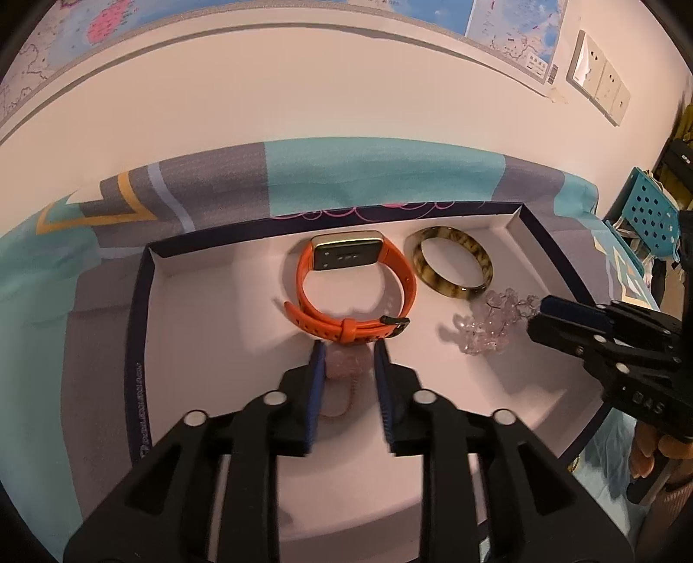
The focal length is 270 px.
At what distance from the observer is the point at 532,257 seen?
0.660 ft

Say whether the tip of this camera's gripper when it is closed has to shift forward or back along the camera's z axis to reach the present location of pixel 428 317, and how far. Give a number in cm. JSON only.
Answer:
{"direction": "forward", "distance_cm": 2.2}

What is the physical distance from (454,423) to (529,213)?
216 millimetres

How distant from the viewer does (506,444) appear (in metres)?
0.052

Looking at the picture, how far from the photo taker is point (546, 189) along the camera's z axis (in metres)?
0.296

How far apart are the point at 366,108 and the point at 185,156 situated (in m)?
0.147

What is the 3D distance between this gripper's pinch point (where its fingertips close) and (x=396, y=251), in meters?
0.063

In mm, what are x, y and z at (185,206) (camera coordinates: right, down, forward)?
(-128, -57, 175)

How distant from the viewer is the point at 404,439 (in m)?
0.065

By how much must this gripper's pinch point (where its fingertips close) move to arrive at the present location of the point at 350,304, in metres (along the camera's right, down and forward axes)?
(0.001, -0.021, 0.020)

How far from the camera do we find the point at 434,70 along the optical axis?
16.4 centimetres

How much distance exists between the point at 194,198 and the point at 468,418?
215mm

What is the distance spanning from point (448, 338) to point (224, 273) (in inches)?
5.45

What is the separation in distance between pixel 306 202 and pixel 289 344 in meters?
0.125

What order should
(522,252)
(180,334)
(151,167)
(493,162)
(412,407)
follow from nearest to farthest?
(412,407)
(180,334)
(151,167)
(522,252)
(493,162)

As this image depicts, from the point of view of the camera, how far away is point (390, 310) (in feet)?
0.496

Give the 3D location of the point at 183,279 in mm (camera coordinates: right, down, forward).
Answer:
(-101, 0, 141)

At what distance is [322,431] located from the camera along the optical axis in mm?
108

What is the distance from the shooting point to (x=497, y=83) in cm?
17.9

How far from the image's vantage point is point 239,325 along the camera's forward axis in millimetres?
132

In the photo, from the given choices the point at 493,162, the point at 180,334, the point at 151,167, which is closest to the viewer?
the point at 180,334

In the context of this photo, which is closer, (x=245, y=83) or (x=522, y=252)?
(x=245, y=83)

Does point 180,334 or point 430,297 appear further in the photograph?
point 430,297

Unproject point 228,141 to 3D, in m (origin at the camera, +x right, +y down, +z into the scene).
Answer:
(-0.091, -0.105, 0.169)

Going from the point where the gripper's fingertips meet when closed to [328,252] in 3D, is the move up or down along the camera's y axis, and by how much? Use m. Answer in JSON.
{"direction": "up", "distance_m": 0.050}

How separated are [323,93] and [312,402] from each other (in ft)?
0.649
